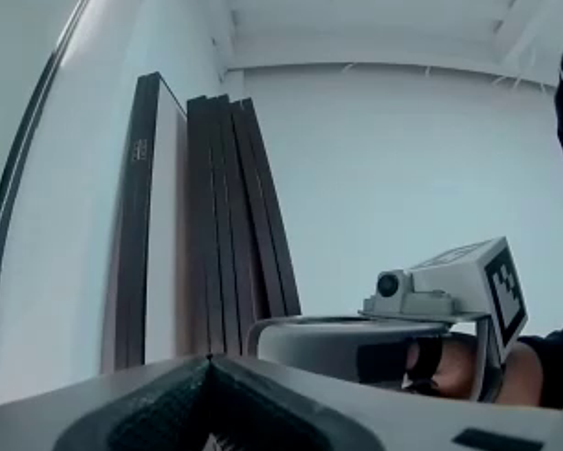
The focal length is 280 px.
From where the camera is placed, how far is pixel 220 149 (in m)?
0.652

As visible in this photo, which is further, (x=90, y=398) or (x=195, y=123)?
(x=195, y=123)

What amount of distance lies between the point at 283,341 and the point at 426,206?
164.0 cm

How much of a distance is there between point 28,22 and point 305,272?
4.882 feet

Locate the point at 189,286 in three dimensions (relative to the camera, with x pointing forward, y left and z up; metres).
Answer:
(0.567, 0.194, -0.136)

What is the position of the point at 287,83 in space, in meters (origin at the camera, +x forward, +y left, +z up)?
(1.767, -0.071, 0.943)

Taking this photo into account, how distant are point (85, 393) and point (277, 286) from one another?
51.9 cm

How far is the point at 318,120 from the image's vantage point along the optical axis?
168.9 centimetres

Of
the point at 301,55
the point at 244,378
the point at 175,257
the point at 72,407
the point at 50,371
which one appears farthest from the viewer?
the point at 301,55

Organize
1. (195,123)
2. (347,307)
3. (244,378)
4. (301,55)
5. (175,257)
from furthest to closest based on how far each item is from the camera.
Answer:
(301,55) > (347,307) > (195,123) > (175,257) > (244,378)

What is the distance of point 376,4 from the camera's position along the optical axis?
55.47 inches

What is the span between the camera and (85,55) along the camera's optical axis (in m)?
0.551

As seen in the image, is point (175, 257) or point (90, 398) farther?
point (175, 257)

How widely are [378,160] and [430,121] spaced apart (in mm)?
475

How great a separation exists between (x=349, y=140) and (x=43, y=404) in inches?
69.38

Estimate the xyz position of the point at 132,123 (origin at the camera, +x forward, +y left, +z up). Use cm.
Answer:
(55.8, 33.5, 24.4)

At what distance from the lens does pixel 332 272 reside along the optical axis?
1.452 m

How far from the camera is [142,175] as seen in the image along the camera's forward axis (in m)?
0.521

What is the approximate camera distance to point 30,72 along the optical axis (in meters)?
0.457

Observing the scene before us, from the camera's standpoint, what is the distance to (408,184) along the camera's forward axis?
5.192ft

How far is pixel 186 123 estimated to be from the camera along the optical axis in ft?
2.366

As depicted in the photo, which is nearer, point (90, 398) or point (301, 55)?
point (90, 398)

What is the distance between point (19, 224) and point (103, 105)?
33.7 cm
